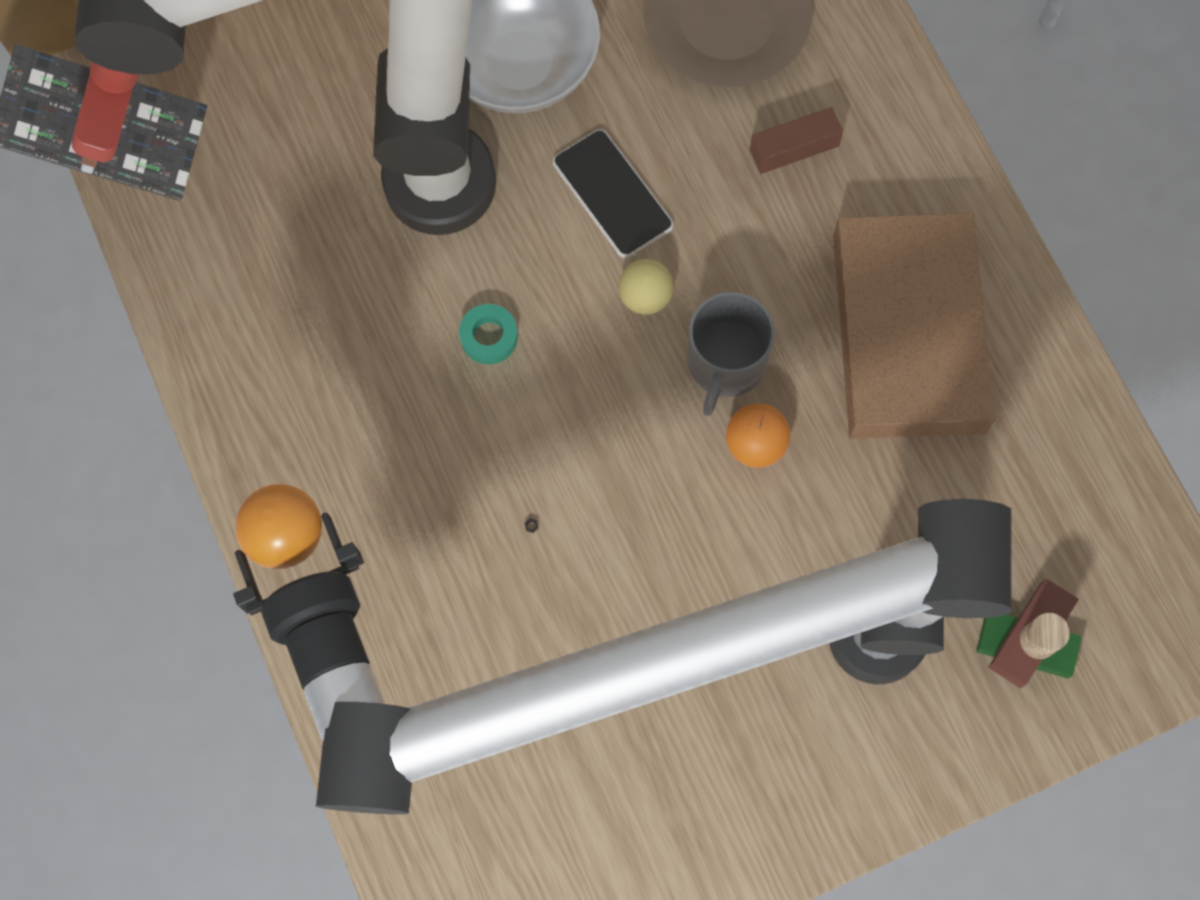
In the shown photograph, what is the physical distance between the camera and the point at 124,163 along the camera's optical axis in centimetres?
168.4

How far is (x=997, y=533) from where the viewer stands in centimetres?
131.0

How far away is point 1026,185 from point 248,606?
6.089 ft

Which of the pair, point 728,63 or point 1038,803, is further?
point 1038,803

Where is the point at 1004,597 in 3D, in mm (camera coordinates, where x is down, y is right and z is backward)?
(113, 310, -1302)

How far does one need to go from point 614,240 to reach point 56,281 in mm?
1381

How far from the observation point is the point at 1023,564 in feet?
5.563

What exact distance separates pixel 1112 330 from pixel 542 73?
130.0 cm

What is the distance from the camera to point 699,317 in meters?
1.716

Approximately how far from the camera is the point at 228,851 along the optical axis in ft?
8.395

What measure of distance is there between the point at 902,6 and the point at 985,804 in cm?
86.4

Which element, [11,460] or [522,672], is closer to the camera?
[522,672]

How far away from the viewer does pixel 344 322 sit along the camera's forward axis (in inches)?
70.05

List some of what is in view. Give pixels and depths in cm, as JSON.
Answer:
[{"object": "block", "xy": [1011, 648], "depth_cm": 162.4}]

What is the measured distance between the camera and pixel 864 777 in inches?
64.55

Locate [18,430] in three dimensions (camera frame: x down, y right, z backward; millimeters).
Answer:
(-32, -941, -2750)

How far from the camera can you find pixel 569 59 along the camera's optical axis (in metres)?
1.848
